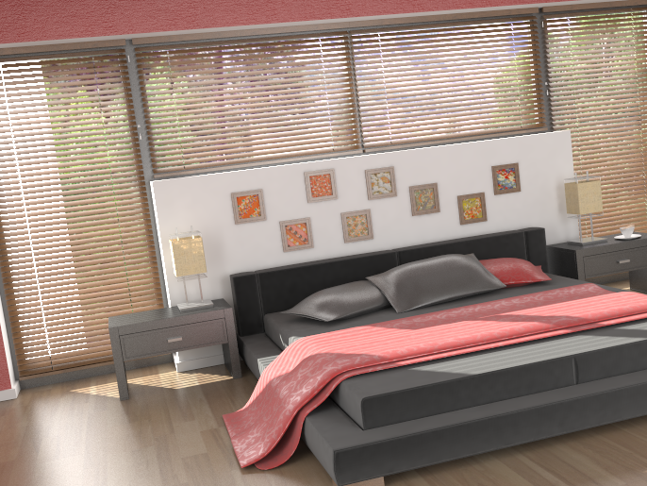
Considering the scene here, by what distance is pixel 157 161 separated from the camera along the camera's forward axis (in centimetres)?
543

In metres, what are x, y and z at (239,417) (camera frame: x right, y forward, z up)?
(-0.41, 4.10, -0.85)

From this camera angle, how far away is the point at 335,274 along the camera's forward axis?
5.30 meters

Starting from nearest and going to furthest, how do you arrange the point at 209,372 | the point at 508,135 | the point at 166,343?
the point at 166,343
the point at 209,372
the point at 508,135

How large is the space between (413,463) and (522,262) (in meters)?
2.33

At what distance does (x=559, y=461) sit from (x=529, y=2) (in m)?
3.73

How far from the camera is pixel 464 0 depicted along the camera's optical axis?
5688mm

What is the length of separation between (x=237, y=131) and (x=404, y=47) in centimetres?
130

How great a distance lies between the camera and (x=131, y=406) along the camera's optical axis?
183 inches

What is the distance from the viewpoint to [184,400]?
4.62 m

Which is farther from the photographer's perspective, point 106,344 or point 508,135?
point 508,135

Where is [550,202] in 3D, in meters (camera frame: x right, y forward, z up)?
(1.60, 5.85, 0.29)

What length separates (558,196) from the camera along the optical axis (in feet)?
19.2

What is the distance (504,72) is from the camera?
606 centimetres

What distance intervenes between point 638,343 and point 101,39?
3.64m

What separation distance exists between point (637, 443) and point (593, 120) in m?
3.55

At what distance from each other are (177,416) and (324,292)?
3.60 ft

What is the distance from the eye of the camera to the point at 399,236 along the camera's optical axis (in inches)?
220

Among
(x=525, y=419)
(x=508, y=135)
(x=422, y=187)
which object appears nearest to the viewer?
(x=525, y=419)

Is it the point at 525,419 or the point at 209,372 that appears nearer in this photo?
the point at 525,419

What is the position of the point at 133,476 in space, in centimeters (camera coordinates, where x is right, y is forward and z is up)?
(-80, 355, -98)

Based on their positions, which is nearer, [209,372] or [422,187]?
[209,372]

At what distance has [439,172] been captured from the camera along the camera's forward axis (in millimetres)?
5629
